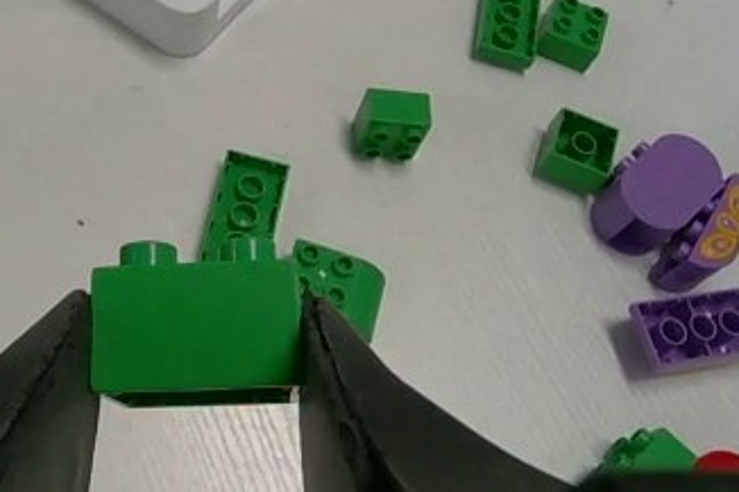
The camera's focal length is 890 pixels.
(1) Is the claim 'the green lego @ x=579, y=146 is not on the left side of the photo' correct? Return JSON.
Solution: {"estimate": "yes"}
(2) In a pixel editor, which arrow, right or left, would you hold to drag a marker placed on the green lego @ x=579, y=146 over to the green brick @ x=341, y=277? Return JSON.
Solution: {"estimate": "left"}
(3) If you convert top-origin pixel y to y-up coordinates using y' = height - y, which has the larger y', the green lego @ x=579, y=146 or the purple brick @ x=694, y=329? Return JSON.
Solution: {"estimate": "the green lego"}
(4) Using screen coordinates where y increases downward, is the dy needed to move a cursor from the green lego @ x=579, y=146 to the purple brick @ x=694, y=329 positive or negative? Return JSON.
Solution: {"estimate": "positive"}
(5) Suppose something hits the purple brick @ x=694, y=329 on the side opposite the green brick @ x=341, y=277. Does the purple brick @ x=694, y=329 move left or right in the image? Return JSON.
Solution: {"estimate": "left"}
